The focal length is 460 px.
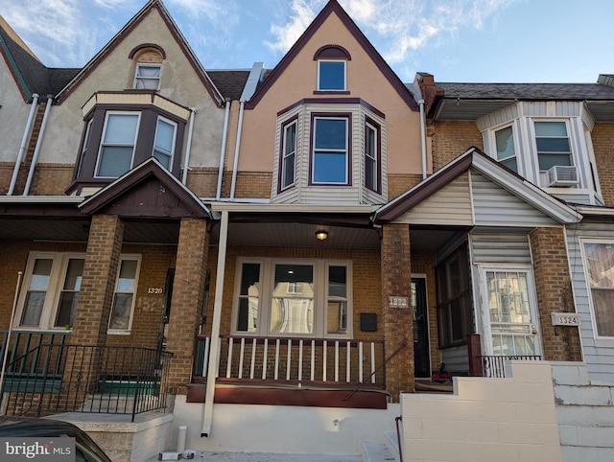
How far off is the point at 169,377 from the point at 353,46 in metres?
9.04

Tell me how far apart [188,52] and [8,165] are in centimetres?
519

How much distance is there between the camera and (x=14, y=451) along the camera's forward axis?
1.94 metres

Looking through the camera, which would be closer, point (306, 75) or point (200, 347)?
point (200, 347)

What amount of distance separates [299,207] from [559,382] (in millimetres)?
4624

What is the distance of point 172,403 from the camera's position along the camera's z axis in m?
7.16

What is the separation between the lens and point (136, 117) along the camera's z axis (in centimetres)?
1077

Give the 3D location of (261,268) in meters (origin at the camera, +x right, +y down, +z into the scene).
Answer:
(-1.03, 0.85, 10.30)

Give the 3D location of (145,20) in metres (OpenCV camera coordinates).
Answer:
(-4.34, -5.66, 12.28)

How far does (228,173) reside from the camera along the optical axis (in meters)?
10.7

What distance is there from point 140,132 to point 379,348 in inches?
285

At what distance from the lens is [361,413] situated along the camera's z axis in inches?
274

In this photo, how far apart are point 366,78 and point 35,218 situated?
316 inches

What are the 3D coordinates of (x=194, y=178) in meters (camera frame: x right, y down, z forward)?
(-2.66, -1.23, 10.79)

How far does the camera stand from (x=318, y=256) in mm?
10297

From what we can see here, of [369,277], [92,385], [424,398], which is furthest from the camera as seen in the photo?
[369,277]

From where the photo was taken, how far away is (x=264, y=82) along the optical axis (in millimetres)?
11492

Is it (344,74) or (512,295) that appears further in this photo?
(344,74)

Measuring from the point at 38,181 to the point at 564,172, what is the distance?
464 inches

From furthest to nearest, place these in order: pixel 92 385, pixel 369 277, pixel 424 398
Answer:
1. pixel 369 277
2. pixel 92 385
3. pixel 424 398

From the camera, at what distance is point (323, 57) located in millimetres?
11680

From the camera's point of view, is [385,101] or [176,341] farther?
[385,101]

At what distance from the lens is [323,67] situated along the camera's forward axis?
11633mm
